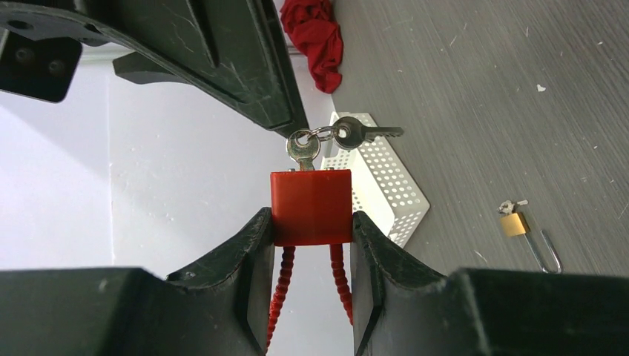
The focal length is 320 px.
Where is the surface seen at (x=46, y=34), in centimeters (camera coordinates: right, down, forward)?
(-11.3, -6.1, 13.4)

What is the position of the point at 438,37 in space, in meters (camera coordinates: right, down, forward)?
(0.186, -0.214, 0.477)

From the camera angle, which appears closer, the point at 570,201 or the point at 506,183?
the point at 570,201

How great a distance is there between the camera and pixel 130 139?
76.2 cm

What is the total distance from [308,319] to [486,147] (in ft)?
1.69

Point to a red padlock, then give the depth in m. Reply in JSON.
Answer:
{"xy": [310, 207], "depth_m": 0.128}

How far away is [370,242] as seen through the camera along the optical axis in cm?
10.1

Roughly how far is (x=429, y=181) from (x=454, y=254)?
12.7 centimetres

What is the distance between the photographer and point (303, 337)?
69.5 centimetres

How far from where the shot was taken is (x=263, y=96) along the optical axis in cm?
12.0

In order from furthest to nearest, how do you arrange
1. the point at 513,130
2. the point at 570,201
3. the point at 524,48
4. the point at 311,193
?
the point at 513,130
the point at 524,48
the point at 570,201
the point at 311,193

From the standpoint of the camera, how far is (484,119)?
41.9 centimetres

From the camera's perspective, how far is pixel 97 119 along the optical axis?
30.00 inches

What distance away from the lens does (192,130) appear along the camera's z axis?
0.81m

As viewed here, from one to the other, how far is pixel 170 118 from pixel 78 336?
2.829 ft

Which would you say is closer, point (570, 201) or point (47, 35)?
point (47, 35)

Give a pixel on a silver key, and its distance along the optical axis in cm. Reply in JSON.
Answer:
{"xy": [303, 148], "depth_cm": 13.4}

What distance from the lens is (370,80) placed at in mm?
686

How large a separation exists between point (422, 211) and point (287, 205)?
1.540 ft
